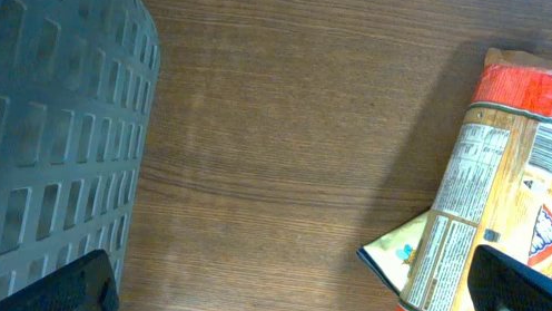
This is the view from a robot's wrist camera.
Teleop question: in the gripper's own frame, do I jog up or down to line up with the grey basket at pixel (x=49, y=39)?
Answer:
Up.
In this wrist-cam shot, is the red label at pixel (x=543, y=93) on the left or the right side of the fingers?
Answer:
Right.
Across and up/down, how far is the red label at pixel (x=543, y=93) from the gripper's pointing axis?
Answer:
Right by 204 millimeters and down by 22 millimeters.
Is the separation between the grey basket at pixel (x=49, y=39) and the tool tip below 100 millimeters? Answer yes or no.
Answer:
No.
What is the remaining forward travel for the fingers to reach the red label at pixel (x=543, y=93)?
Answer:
209 millimeters.
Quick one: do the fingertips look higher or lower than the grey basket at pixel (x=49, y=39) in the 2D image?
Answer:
Lower.
